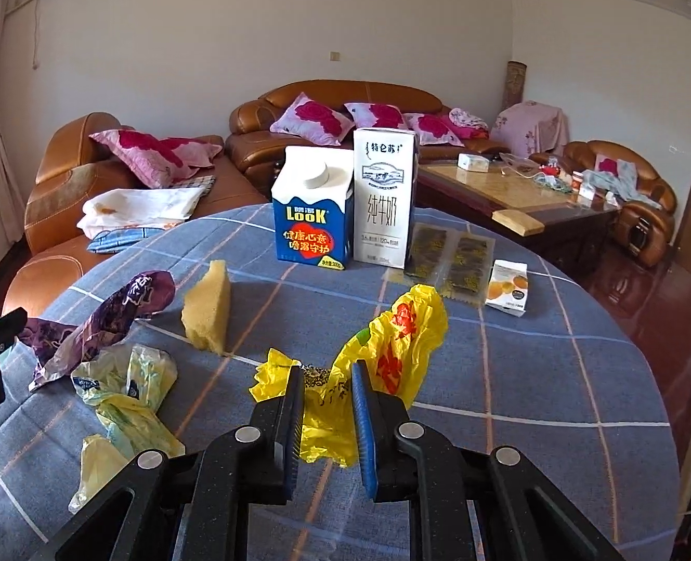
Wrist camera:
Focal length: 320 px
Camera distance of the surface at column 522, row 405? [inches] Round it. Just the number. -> 7
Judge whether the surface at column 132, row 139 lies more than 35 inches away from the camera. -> Yes
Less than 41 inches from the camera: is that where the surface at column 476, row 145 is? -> No
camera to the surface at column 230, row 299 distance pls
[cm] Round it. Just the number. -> 26
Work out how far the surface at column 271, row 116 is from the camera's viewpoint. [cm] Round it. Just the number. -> 201
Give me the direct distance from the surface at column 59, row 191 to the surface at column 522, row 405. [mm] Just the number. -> 1376
